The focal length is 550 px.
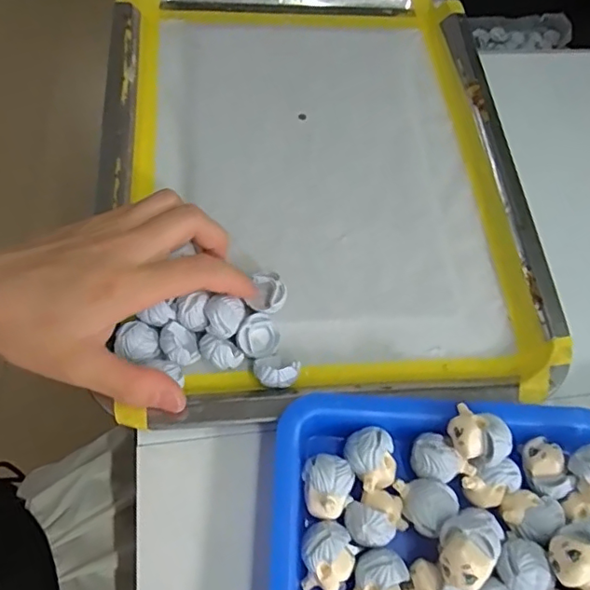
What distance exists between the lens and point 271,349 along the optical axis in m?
0.297

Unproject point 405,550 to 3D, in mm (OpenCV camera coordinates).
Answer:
(52, 119, 261)

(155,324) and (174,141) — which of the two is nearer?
(155,324)

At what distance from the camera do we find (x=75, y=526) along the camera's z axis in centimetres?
32.7

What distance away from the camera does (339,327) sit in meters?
0.313

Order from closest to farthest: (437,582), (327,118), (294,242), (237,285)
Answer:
(437,582), (237,285), (294,242), (327,118)

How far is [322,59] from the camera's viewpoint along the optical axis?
1.320 ft

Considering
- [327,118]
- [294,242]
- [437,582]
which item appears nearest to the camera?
[437,582]

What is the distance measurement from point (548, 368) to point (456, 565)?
0.122m

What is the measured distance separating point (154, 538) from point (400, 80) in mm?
344

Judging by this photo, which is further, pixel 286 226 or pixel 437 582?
pixel 286 226

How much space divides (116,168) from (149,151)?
3.8 centimetres

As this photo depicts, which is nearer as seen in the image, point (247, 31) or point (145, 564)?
point (145, 564)

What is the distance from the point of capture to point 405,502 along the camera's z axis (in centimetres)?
26.3

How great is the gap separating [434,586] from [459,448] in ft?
0.195

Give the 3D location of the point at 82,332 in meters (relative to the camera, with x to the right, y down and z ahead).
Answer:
(-0.099, 0.017, 0.254)

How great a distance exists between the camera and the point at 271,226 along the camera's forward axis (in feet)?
1.102

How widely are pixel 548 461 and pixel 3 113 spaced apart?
2006 millimetres

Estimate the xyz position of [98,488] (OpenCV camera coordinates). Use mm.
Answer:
(-125, 123, 352)

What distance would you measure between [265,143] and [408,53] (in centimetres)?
15.1

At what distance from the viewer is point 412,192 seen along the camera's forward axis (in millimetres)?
360

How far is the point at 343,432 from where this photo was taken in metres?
0.278

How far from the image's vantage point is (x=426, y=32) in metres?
0.428
